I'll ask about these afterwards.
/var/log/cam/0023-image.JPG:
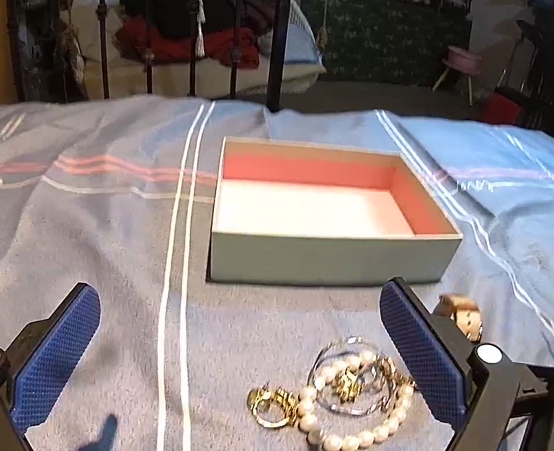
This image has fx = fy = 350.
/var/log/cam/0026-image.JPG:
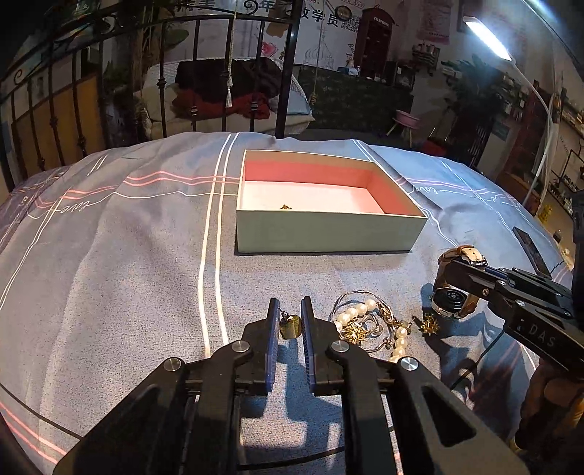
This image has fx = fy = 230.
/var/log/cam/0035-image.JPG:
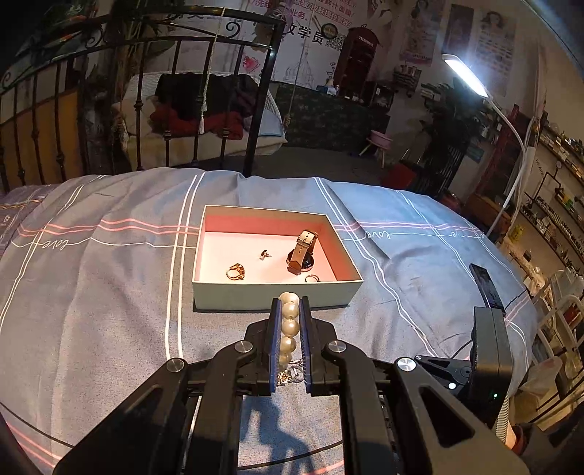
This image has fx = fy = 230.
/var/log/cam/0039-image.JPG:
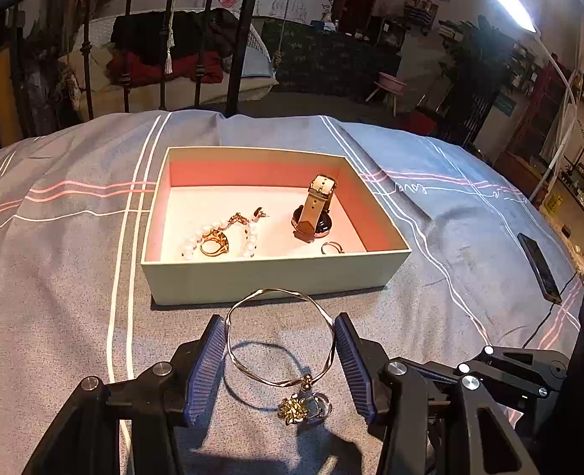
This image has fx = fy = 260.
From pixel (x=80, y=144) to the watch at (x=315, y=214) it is 0.34 m.
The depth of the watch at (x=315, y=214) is 0.23 m.
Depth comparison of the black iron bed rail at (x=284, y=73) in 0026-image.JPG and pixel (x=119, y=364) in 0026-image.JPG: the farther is the black iron bed rail at (x=284, y=73) in 0026-image.JPG.
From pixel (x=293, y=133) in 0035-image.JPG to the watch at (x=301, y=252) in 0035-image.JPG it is 2.35 m.
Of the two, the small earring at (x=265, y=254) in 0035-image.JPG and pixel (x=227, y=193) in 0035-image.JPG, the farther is pixel (x=227, y=193) in 0035-image.JPG.
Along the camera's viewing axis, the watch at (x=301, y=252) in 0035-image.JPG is 0.30 m out.
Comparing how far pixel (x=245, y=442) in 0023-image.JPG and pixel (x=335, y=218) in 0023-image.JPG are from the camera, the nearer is pixel (x=245, y=442) in 0023-image.JPG.
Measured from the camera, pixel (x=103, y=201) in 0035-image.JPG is 0.30 m away.
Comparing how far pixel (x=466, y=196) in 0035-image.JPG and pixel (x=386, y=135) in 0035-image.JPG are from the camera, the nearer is pixel (x=466, y=196) in 0035-image.JPG.
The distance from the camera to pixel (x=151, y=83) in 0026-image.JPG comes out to 0.96 m.
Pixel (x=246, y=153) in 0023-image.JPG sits 0.35 m from the camera.
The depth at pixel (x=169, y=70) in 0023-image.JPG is 1.17 m.
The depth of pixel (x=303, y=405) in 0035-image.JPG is 0.17 m.
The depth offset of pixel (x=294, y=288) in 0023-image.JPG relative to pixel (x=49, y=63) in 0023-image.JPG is -1.29 m.
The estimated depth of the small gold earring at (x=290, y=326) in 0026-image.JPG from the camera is 0.12 m.
